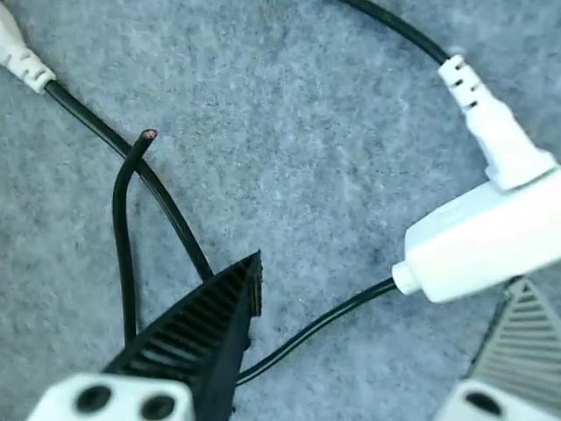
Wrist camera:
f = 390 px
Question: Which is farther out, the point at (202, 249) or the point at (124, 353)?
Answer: point at (202, 249)

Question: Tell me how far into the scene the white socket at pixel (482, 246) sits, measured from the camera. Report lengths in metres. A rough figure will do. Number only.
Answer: 0.11

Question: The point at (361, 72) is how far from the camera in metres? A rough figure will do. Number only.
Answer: 0.12

